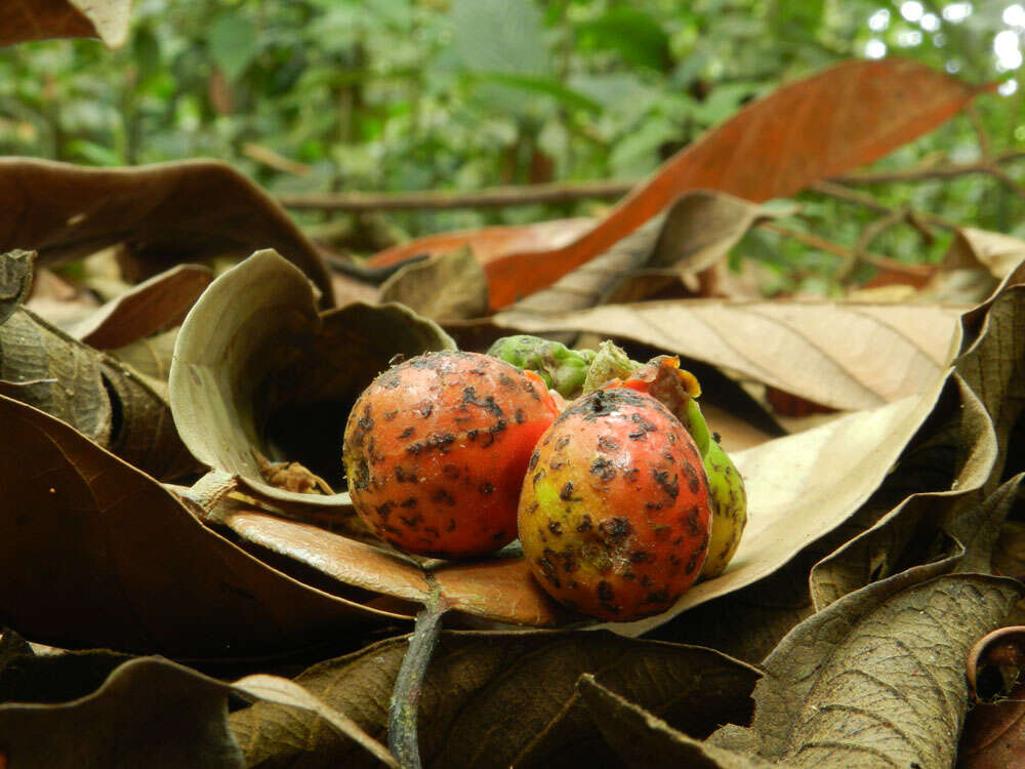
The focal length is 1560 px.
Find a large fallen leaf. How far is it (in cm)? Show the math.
Location: (769, 540)
Opposite edges: (246, 540), (933, 407)
Size in the image = sqrt((933 - 246)^2 + (540 - 407)^2) = 700 px
True size ≈ 9.0 cm
Depth = focal length * true size / size in the image = 1560 * 9.0 / 700 = 20.1 cm
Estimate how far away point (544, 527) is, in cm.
17.2
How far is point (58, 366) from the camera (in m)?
0.208
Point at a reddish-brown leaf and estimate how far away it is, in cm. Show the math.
Location: (748, 161)
Opposite edges: (383, 259), (966, 83)
Size in the image = sqrt((966 - 383)^2 + (259 - 83)^2) = 609 px
True size ≈ 14.3 cm
Depth = focal length * true size / size in the image = 1560 * 14.3 / 609 = 36.6 cm
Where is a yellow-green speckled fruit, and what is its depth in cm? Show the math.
Location: (615, 508)
Opposite edges: (615, 391), (615, 620)
Size in the image = 620 - 391 = 229 px
True size ≈ 2.5 cm
Depth = focal length * true size / size in the image = 1560 * 2.5 / 229 = 17.0 cm
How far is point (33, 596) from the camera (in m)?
0.178
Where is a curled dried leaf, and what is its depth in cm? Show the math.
Location: (280, 371)
Opposite edges: (177, 427), (405, 308)
Size in the image = sqrt((405 - 177)^2 + (427 - 308)^2) = 257 px
True size ≈ 3.5 cm
Depth = focal length * true size / size in the image = 1560 * 3.5 / 257 = 21.2 cm
